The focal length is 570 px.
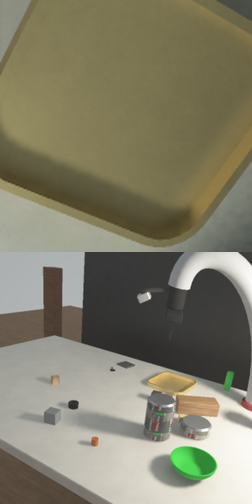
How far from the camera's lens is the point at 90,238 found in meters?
0.385

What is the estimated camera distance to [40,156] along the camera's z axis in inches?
13.67

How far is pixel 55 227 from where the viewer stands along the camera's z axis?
1.229 feet

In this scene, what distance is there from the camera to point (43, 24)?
31.6 centimetres

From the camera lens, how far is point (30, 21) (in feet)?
0.984
